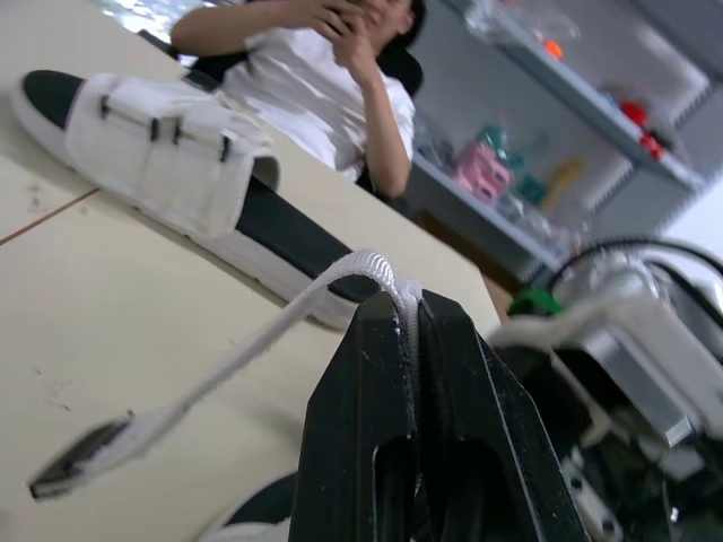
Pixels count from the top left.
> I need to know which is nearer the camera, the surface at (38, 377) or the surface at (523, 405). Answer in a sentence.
Measured from the camera, the closer of the surface at (38, 377) and the surface at (523, 405) is the surface at (523, 405).
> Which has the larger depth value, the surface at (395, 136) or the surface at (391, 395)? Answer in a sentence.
From the camera's viewpoint, the farther of the surface at (395, 136) and the surface at (391, 395) is the surface at (395, 136).
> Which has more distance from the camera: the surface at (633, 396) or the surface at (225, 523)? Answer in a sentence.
In this photo, of the surface at (225, 523) and the surface at (633, 396), the more distant one is the surface at (225, 523).
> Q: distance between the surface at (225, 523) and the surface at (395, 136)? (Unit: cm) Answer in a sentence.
The segment joining the surface at (225, 523) and the surface at (395, 136) has a length of 89.3 cm.
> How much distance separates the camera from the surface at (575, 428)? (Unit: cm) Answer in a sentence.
The surface at (575, 428) lies at roughly 15.1 cm from the camera.
